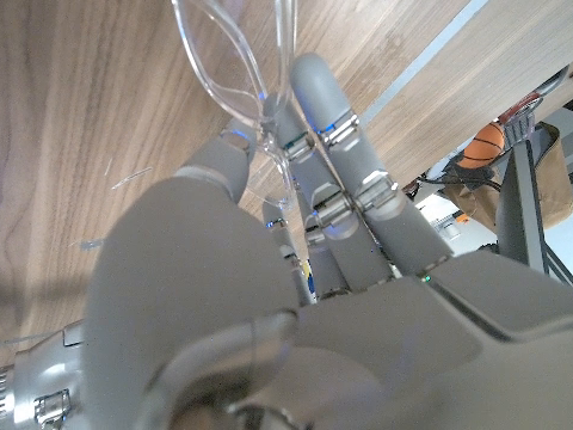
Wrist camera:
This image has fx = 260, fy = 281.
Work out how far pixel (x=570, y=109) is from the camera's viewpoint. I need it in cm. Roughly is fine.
135 centimeters.
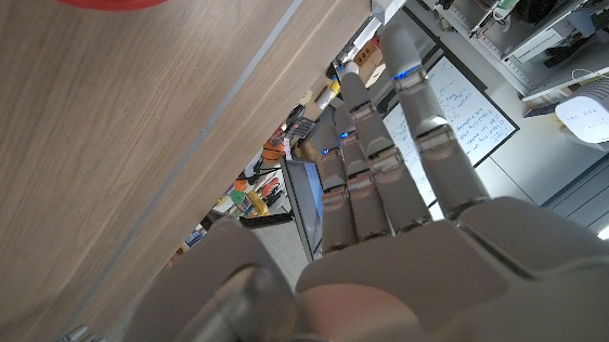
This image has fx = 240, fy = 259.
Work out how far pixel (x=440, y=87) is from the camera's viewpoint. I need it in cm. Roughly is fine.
188 centimeters.
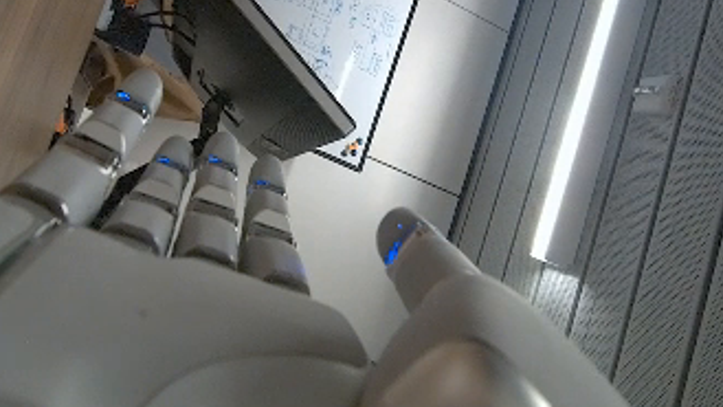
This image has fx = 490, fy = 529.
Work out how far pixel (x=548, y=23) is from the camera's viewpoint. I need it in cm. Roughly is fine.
242 centimeters.
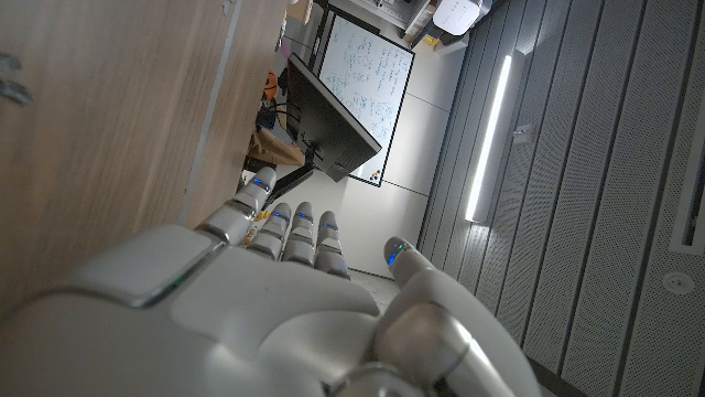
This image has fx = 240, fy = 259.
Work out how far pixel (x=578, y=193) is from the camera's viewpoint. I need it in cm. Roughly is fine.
131 centimeters.
